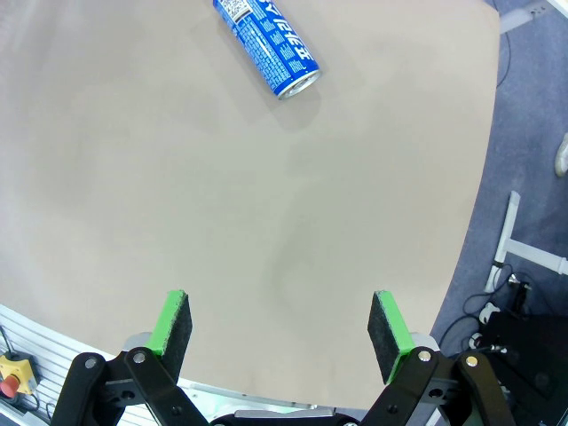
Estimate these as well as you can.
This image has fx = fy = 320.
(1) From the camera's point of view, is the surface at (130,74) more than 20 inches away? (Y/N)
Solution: N
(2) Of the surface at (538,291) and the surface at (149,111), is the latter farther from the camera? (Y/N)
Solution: N
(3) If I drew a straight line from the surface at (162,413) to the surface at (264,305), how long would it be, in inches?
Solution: about 11.4 inches
